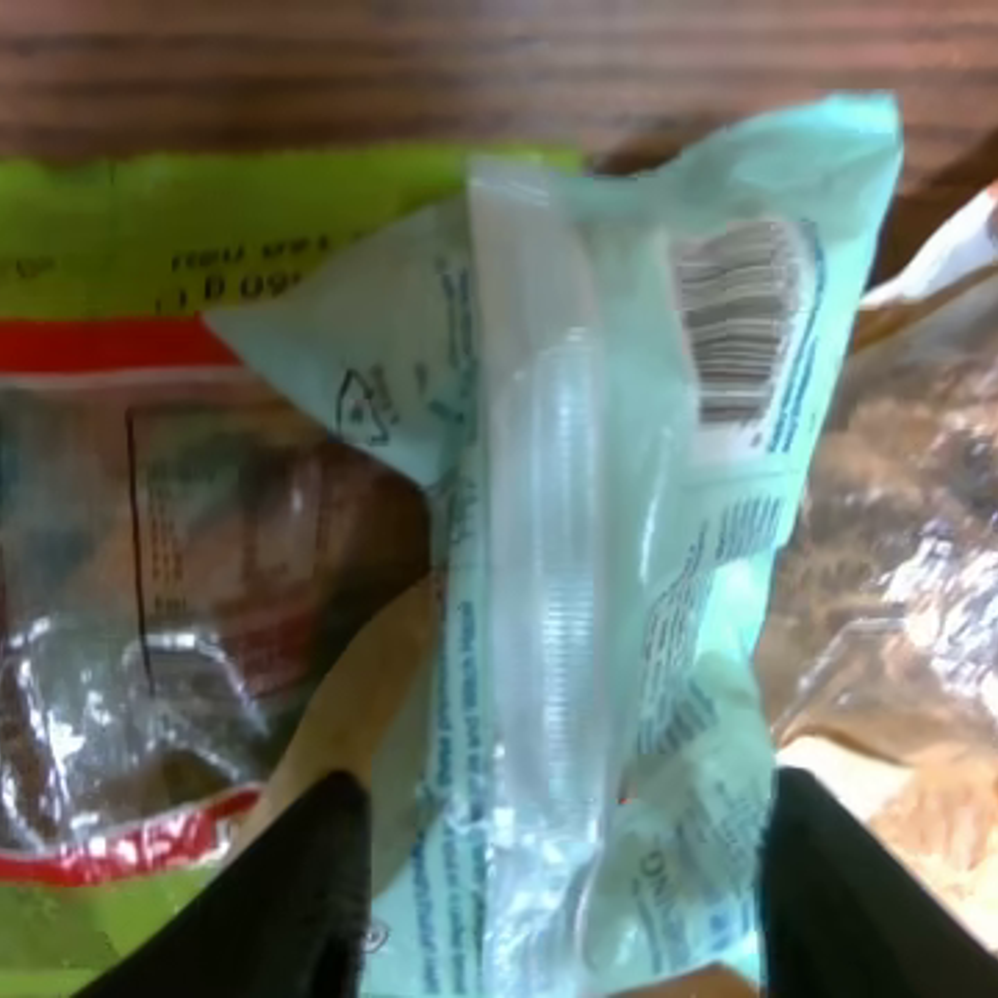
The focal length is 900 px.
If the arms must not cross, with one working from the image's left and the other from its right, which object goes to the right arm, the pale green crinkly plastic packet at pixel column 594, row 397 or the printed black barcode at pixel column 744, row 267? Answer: the printed black barcode
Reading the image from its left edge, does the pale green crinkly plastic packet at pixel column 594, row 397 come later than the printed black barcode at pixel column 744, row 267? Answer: no
